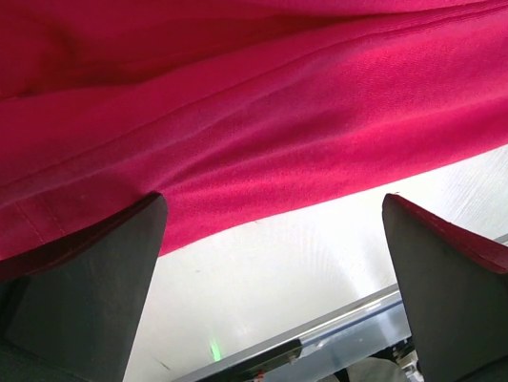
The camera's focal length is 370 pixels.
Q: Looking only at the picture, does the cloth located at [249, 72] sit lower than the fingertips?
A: No.
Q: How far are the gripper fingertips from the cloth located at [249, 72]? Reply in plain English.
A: The cloth located at [249, 72] is located 6.4 centimetres from the end effector's fingertips.
